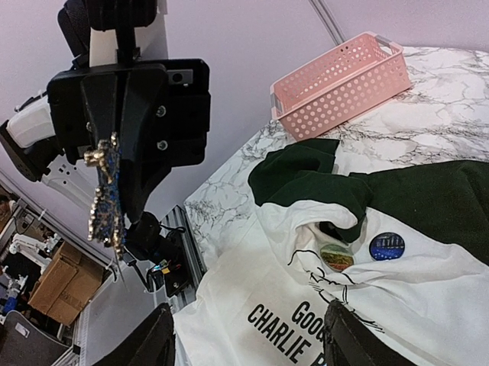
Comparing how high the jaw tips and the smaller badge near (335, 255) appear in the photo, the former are lower.
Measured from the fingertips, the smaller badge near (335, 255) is 220 mm away.
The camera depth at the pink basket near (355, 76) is 415 mm.
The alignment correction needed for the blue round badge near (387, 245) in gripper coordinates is 166 mm to the right and 93 mm down.
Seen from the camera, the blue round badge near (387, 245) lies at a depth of 268 mm.
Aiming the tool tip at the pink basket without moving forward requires 199 mm to the right and 86 mm up.
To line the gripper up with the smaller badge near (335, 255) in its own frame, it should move 104 mm to the right and 111 mm down.
